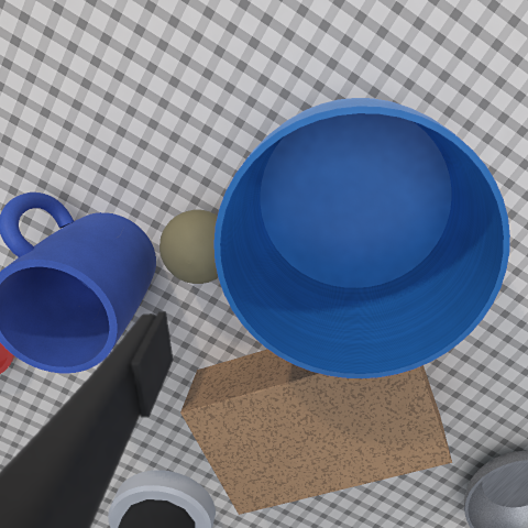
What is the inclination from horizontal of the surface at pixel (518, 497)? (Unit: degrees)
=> 0 deg
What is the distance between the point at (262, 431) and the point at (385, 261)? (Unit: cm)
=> 14.8 centimetres
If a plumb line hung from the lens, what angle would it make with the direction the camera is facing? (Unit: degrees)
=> 25 deg
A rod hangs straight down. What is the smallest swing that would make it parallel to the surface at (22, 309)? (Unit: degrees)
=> 1 deg
